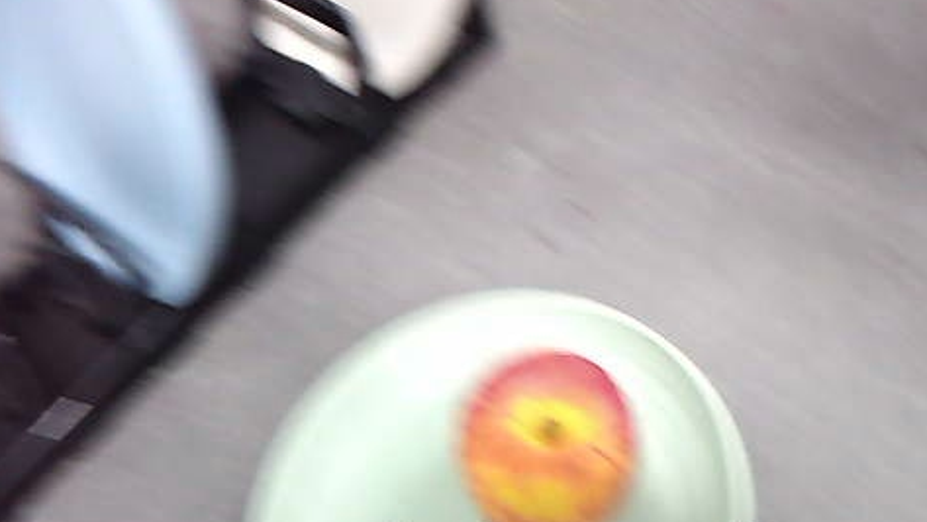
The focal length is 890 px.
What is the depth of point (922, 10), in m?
0.46
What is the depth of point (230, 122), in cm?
51.6
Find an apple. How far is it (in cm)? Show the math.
Position in the image: (547, 448)
Edges: (461, 448), (634, 448)
Apparent size = 634 - 461 = 173 px
Physical size ≈ 6.3 cm
Depth = focal length * physical size / apparent size = 890 * 6.3 / 173 = 32.4 cm
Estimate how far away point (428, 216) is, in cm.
46.4
